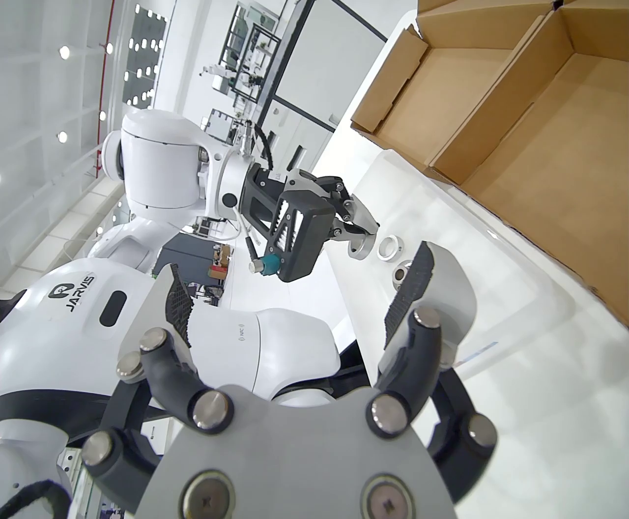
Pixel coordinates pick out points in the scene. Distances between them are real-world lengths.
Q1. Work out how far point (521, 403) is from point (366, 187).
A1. Roughly 34.5 centimeters.

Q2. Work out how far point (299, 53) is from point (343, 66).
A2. Roughly 17.5 centimeters.

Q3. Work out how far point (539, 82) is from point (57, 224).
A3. Roughly 748.4 centimeters.

